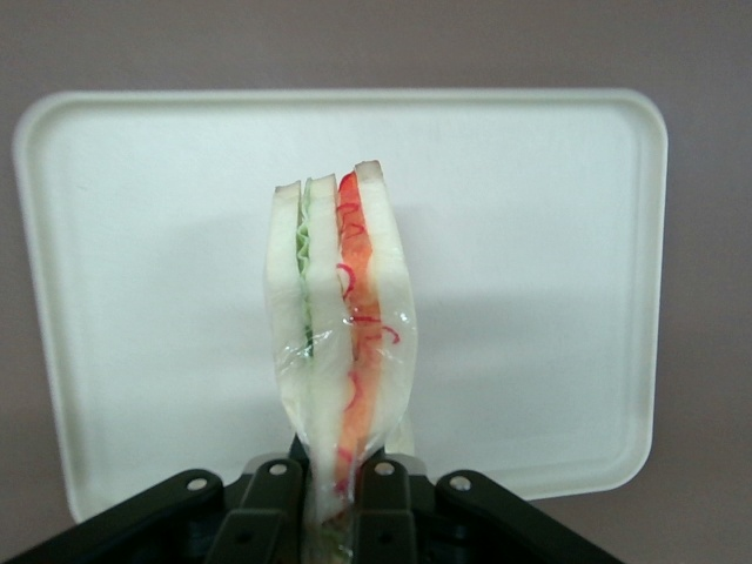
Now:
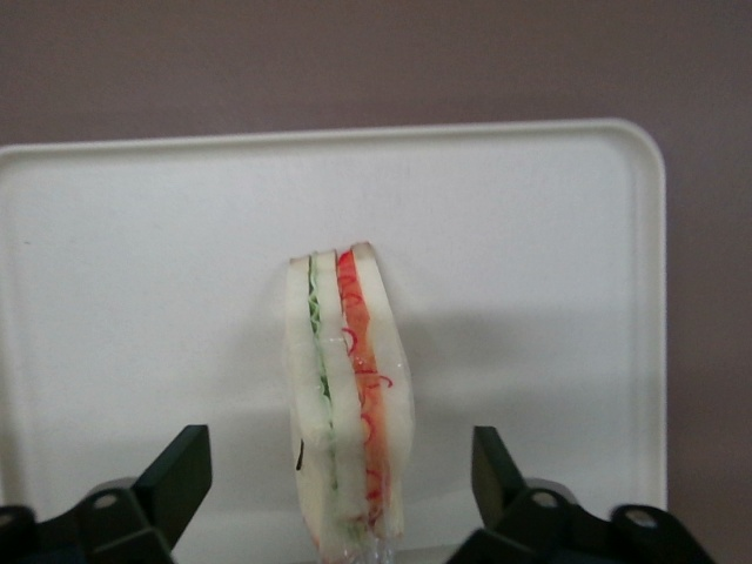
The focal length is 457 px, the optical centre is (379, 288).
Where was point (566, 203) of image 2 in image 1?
[579, 168]
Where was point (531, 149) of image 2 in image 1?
[550, 117]
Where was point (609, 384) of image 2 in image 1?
[607, 334]
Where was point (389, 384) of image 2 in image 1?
moved
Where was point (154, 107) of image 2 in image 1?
[204, 62]
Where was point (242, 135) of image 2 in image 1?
[286, 93]
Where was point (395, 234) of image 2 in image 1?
[424, 191]
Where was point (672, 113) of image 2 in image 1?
[678, 88]
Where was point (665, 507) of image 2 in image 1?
[649, 442]
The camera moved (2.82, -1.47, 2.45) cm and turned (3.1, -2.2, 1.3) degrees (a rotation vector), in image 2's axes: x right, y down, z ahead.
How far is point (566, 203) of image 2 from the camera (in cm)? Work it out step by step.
In image 1: (579, 168)
Lens distortion: small
Without the rotation = (579, 168) rotated by (-3.1, 2.2, -1.3) degrees = (595, 188)
Parallax in x = 595 - 566 = 29 px
Pixels from centre = 595 - 379 = 216 px
Depth = (focal length · move right - pixels from centre · move ahead) / parallax = (457 · 2.82 - 216 · 2.45) / 29 = (1288.74 - 529.2) / 29 = 759.54 / 29 = 26.2 cm
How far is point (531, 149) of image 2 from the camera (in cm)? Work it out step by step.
In image 1: (550, 117)
Lens distortion: small
Without the rotation = (550, 117) rotated by (-3.1, 2.2, -1.3) degrees = (563, 138)
Parallax in x = 563 - 531 = 32 px
Pixels from centre = 563 - 379 = 184 px
Depth = (focal length · move right - pixels from centre · move ahead) / parallax = (457 · 2.82 - 184 · 2.45) / 32 = (1288.74 - 450.8) / 32 = 837.94 / 32 = 26.2 cm
